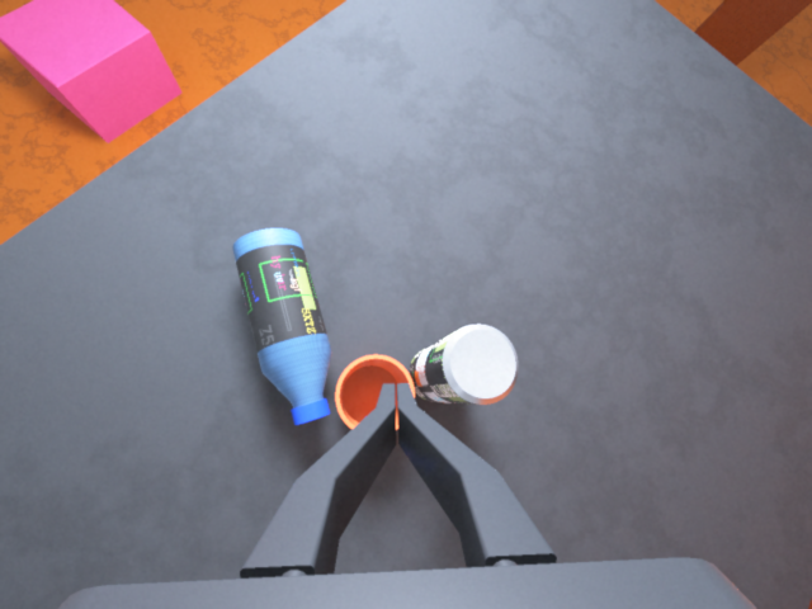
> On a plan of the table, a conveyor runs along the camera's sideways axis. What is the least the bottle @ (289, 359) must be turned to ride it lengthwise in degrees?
72
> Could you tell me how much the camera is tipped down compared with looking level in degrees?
73
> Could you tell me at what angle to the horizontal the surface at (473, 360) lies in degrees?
0
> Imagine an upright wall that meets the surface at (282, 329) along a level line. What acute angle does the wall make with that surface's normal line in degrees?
6
